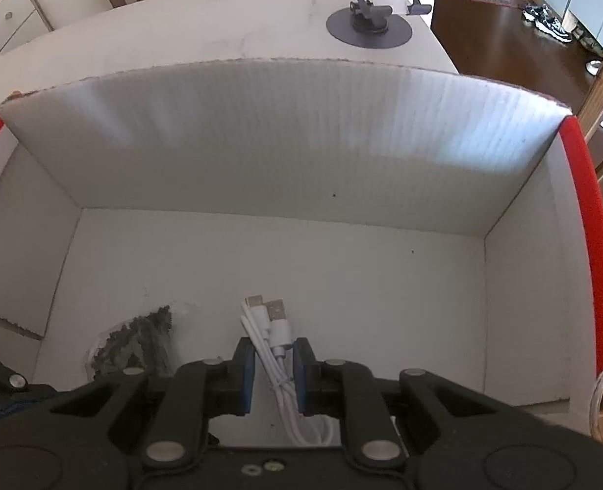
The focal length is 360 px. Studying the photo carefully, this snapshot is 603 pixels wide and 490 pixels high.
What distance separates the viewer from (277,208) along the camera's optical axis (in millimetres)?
210

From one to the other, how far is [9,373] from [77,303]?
10.1 cm

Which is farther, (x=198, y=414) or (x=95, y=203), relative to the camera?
(x=95, y=203)

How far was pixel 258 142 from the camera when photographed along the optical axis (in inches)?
6.40

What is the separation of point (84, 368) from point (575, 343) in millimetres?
244

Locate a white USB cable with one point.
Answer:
[270, 337]

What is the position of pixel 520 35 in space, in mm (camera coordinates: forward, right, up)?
(1523, 1238, 1169)

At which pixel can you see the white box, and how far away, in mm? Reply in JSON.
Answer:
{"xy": [283, 161], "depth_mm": 172}

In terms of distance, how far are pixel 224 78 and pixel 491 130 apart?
109 mm

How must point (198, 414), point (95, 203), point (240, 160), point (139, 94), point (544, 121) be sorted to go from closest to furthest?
point (198, 414)
point (544, 121)
point (139, 94)
point (240, 160)
point (95, 203)

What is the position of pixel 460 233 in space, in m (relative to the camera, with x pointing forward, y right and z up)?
(0.203, 0.094, 0.008)

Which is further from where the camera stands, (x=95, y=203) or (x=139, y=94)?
(x=95, y=203)

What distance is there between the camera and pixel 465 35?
1492mm

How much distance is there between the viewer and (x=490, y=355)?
169 mm

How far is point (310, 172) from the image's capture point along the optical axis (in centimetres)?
17.7

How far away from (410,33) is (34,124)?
1.059 feet

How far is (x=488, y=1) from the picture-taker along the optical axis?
1.672m

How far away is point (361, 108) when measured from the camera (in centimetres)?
13.6

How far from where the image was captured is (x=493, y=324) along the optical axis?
0.563 feet
